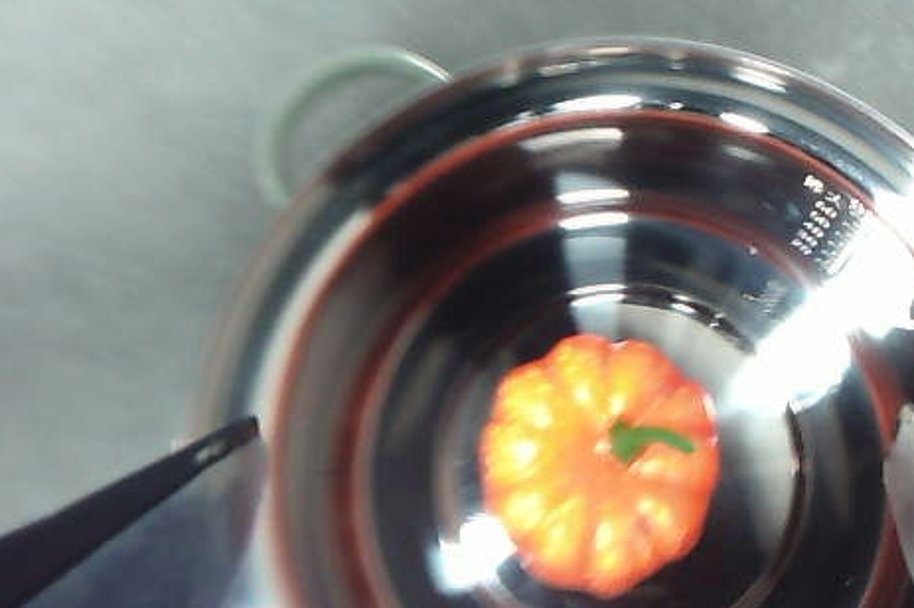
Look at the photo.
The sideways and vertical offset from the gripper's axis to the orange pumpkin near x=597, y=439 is 5 mm right and 70 mm down.
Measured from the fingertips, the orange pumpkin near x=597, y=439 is 133 mm away.
